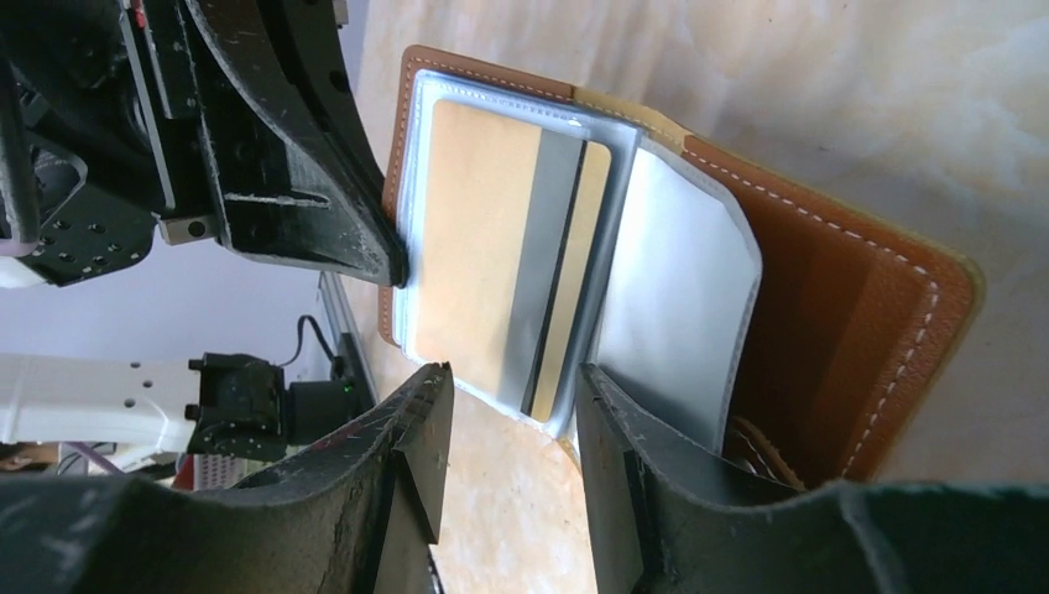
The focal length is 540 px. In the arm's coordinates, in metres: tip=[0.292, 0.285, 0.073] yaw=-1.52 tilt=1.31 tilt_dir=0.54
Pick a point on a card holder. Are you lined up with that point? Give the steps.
Card holder: pixel (869, 296)
Going straight down, the gripper lands at: (535, 374)
Offset right in the image ≈ 0.079 m
Offset up in the image ≈ 0.014 m
Image right, in the arm's axes = (cos(yaw), sin(yaw)) = (cos(-1.52), sin(-1.52)) = (0.051, -0.999)
Image up, in the arm's axes = (-sin(yaw), cos(yaw)) = (0.999, 0.051)
Move = offset right · image right + offset up · image up = 0.079 · (0.051, -0.999) + 0.014 · (0.999, 0.051) = (0.018, -0.078) m
New position = tip + move = (0.292, 0.285) + (0.018, -0.078) = (0.310, 0.207) m
Length of the move = √(0.018² + (-0.078)²) = 0.080 m
Lined up (within 0.02 m)? 0.080 ≥ 0.02, so no
